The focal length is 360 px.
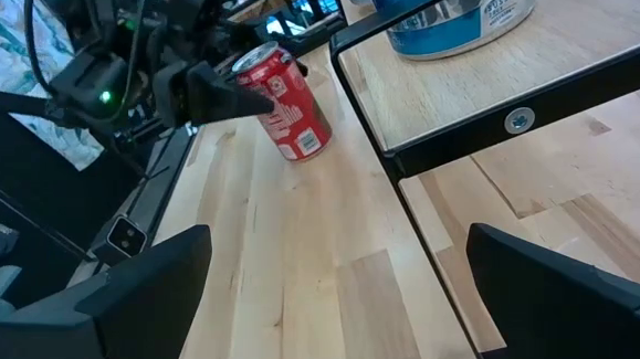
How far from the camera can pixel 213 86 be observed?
0.33m

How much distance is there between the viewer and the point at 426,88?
122mm

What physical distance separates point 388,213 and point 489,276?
208 millimetres

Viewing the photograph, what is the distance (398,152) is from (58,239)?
8.691ft

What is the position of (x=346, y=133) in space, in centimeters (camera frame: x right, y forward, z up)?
(3.1, 42.7, 5.5)

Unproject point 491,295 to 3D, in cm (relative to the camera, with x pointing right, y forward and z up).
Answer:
(4.5, 9.4, -3.1)

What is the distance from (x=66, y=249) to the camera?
2185 millimetres

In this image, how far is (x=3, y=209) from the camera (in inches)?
77.13

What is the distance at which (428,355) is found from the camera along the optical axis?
20.6 centimetres

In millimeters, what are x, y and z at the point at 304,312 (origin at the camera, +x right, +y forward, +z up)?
(-12, 268, -100)

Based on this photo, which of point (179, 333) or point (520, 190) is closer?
point (179, 333)

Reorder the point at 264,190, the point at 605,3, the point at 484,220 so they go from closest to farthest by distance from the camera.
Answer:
the point at 605,3 < the point at 484,220 < the point at 264,190

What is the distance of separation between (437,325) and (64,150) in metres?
2.97

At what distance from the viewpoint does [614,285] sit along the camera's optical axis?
0.220 feet

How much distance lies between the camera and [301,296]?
0.28m

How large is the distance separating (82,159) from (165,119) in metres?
2.79

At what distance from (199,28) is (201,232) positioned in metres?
0.32

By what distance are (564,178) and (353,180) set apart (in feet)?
0.57

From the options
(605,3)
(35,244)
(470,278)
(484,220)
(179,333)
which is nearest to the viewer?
(179,333)

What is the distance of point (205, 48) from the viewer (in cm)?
37.1

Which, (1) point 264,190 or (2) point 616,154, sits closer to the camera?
(2) point 616,154

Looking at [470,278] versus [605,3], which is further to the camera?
[470,278]

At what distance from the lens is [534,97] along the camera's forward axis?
95mm
